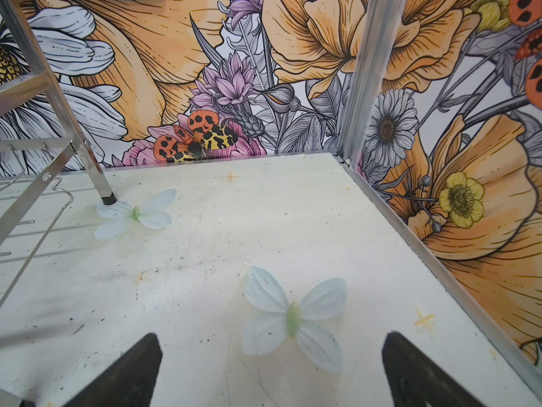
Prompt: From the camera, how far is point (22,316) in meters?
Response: 0.200 m

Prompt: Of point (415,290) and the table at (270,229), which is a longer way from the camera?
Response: the table at (270,229)

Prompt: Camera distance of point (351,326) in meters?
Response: 0.204 m

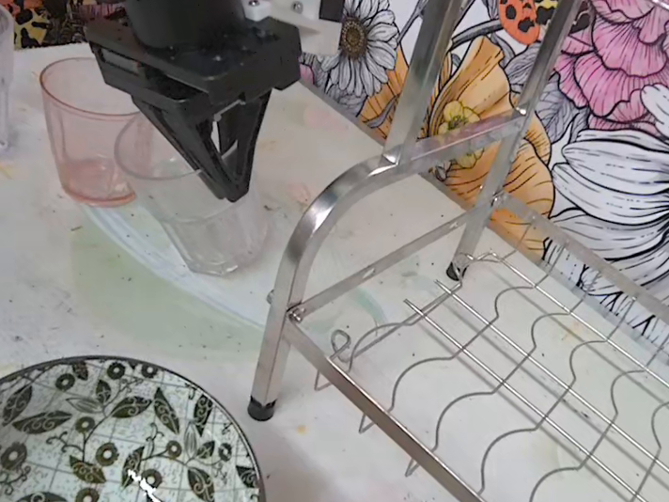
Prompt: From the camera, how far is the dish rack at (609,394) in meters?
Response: 0.481 m

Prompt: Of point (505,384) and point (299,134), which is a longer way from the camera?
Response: point (299,134)

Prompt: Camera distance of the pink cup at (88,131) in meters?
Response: 0.461 m

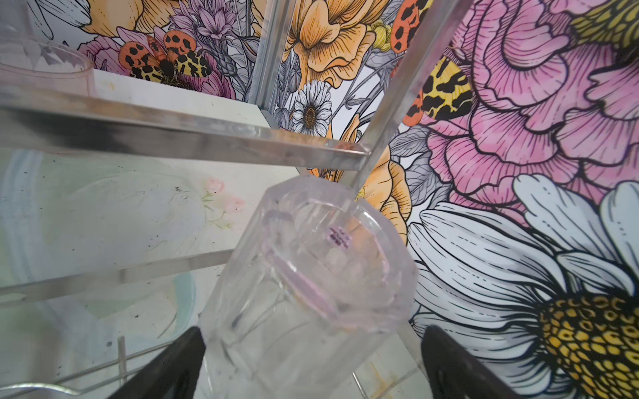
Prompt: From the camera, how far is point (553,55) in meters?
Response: 0.170 m

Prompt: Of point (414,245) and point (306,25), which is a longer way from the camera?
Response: point (306,25)

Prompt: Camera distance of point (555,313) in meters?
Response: 0.174 m

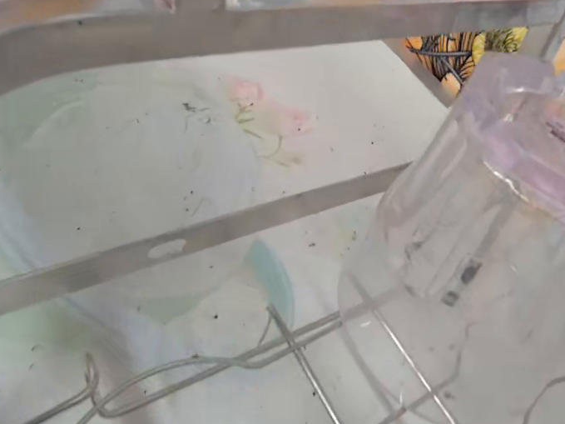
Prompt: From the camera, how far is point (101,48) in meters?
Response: 0.128 m

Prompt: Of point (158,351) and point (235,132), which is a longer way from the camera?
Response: point (235,132)

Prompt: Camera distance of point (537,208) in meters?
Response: 0.142 m

